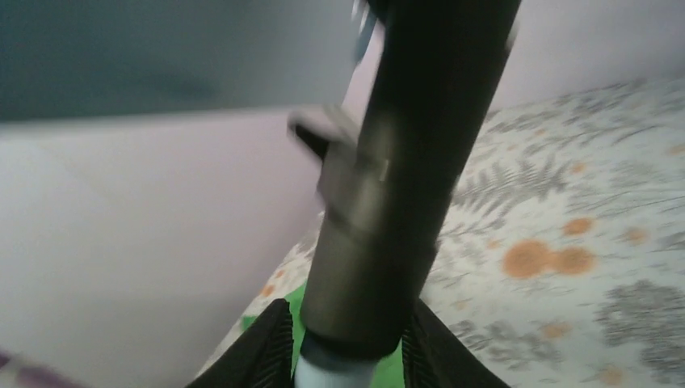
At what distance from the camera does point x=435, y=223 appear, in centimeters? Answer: 8.1 centimeters
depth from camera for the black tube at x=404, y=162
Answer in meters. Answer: 0.074 meters
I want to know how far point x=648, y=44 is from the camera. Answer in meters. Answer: 0.369 meters
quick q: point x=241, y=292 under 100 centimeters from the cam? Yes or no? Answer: yes
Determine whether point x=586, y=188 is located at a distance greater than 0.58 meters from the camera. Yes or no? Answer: no
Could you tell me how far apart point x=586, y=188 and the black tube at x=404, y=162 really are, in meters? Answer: 0.355 meters
